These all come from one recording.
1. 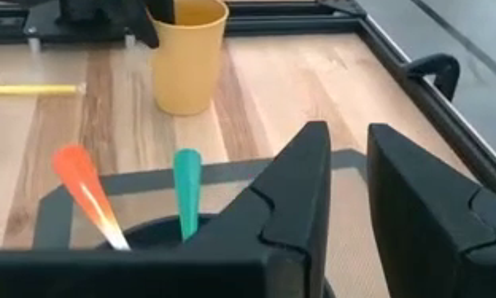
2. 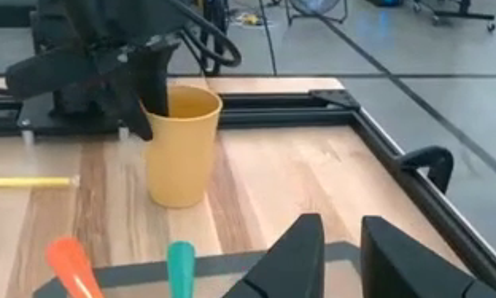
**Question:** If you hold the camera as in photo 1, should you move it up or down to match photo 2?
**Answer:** up

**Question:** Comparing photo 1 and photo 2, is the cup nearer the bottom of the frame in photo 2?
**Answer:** yes

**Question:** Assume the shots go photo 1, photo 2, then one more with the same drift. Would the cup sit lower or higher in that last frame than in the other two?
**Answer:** lower

